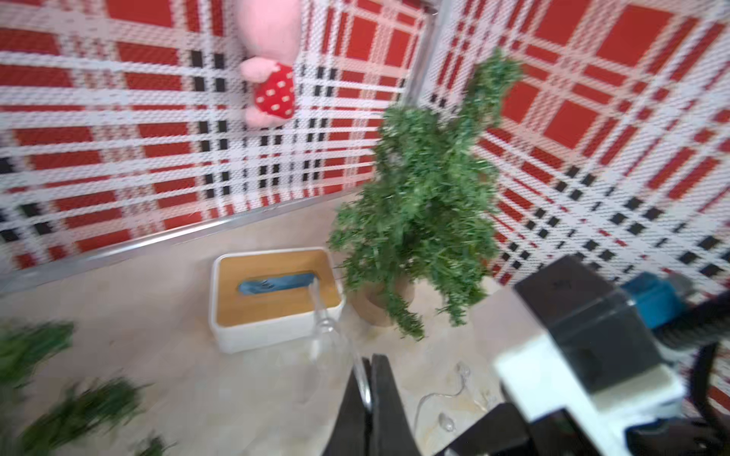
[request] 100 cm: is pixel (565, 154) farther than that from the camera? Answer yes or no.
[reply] no
